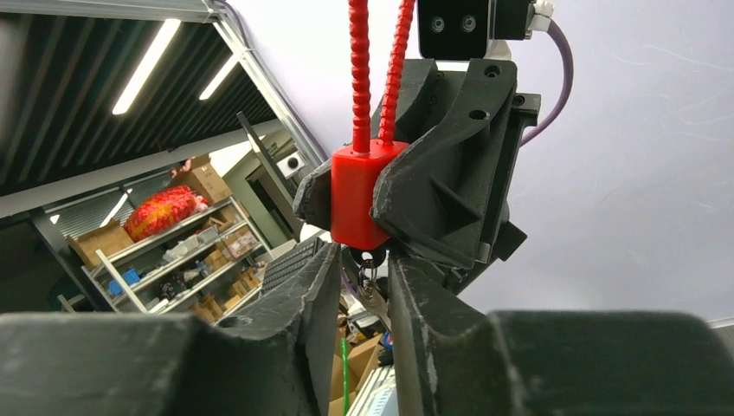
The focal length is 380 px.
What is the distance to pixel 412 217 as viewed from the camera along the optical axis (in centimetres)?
12.5

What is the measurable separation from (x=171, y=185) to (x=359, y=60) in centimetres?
463.4

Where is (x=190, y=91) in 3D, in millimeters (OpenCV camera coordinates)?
(-1725, -1139, 3600)

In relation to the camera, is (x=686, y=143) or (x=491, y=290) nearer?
(x=686, y=143)

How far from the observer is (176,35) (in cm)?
282.7

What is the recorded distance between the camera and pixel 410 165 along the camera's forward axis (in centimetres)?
11.8

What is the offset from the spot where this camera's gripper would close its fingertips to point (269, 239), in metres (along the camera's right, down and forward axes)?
(-1.232, 0.360, 4.499)

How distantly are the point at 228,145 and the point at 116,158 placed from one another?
1252mm

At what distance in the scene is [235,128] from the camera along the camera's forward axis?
4.804 meters

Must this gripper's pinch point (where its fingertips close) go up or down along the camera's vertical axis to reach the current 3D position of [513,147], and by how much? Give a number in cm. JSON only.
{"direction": "up", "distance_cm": 4.7}

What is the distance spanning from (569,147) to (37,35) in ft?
9.103

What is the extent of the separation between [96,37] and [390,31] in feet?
8.581

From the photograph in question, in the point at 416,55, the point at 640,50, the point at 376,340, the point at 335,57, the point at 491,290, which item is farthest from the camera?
the point at 376,340

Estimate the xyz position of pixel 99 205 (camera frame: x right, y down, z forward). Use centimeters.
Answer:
(-273.5, -3.5, 375.4)

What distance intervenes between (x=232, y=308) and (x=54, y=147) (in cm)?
205.7

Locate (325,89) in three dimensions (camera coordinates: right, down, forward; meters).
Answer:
(-0.086, -0.236, 0.740)

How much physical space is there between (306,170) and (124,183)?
3.965 metres

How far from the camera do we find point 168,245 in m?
3.811

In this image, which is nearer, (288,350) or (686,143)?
(288,350)

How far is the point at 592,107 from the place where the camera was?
564 millimetres

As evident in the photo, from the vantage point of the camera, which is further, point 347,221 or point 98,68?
point 98,68

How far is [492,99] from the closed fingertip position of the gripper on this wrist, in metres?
0.088

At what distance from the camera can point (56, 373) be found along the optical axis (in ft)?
0.102

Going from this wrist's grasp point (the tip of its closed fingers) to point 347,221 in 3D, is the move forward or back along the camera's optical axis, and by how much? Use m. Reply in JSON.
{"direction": "back", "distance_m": 0.028}

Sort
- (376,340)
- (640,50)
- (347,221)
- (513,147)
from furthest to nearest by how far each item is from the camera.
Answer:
1. (376,340)
2. (640,50)
3. (513,147)
4. (347,221)

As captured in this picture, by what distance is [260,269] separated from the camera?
163.59 inches

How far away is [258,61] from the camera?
0.771 m
